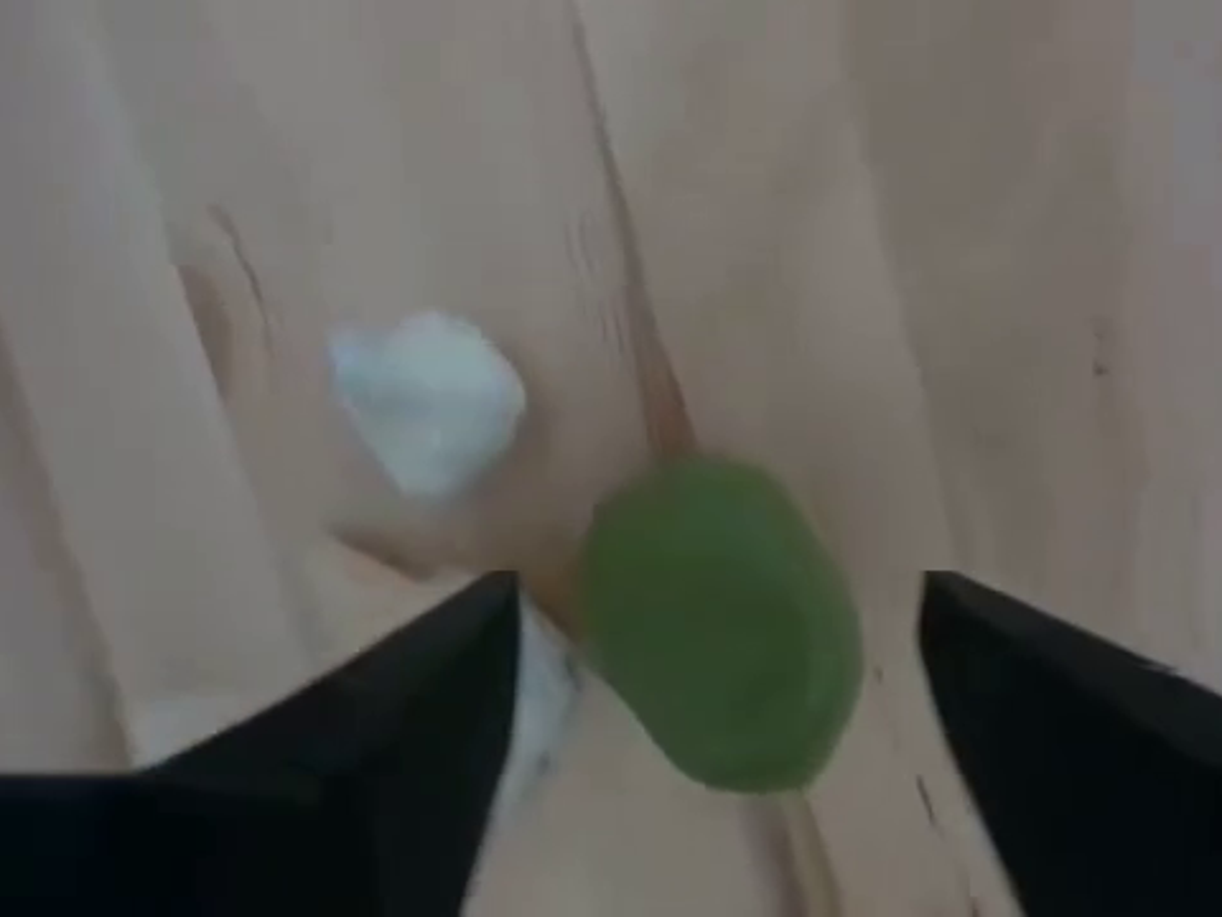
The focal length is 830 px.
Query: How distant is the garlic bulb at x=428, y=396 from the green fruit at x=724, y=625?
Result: roughly 2.5 in
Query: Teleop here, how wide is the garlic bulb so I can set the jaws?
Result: roughly 1.1 in
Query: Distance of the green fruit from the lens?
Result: roughly 5.2 in
